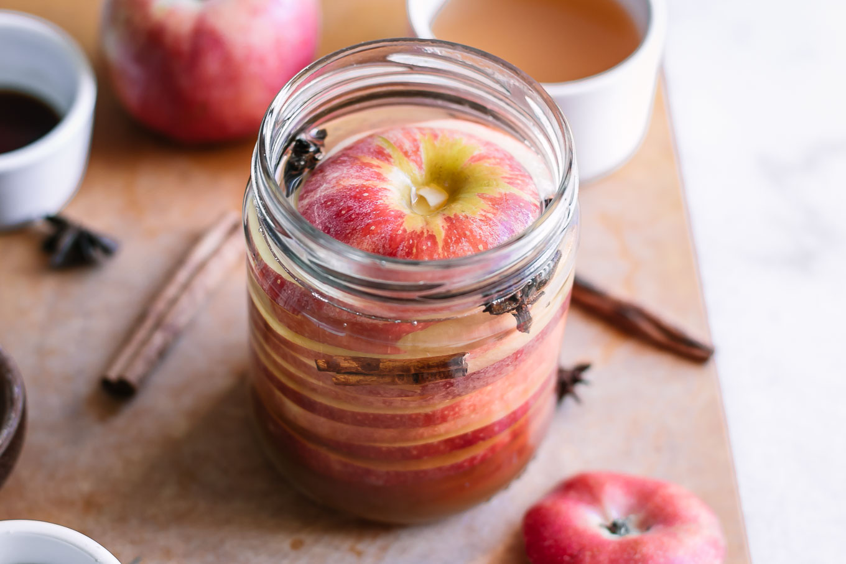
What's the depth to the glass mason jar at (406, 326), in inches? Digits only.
14.0
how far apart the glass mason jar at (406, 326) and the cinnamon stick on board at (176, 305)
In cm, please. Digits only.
13.1
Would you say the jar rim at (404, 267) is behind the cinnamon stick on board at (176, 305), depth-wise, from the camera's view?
no
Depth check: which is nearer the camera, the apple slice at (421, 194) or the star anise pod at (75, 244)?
apple slice
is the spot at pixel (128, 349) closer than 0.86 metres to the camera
yes
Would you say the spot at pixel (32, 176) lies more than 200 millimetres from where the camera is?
yes
